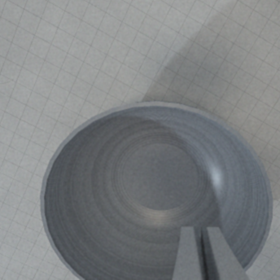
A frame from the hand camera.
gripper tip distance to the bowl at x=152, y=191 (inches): 7
